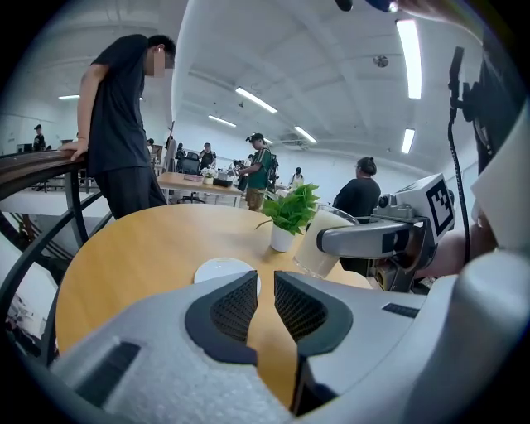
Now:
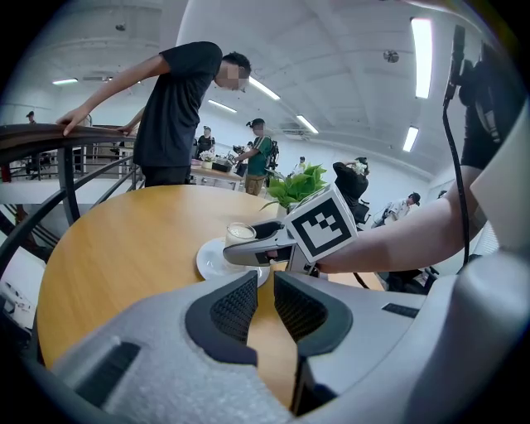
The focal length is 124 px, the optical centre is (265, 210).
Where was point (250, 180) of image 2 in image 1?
[251, 193]
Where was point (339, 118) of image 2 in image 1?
[335, 126]
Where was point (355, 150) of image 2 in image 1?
[354, 156]
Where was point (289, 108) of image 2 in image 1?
[287, 119]
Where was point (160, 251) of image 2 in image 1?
[164, 270]
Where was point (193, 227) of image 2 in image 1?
[193, 247]
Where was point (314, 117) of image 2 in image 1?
[311, 126]
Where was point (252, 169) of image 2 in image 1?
[253, 182]
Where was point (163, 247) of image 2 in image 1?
[167, 266]
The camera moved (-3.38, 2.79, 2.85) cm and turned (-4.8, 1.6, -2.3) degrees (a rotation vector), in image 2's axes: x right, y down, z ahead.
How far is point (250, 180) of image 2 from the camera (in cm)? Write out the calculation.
In image 1: (251, 193)
Lens distortion: small
Corrected for the turn = (251, 193) rotated by (4.8, -1.6, 2.3) degrees = (248, 182)
Parallax in x = 248 - 250 = -2 px, too small to triangulate
Depth: about 202.9 cm
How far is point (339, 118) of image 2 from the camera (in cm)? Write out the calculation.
In image 1: (335, 126)
Lens distortion: too large to triangulate
Depth: about 348.2 cm
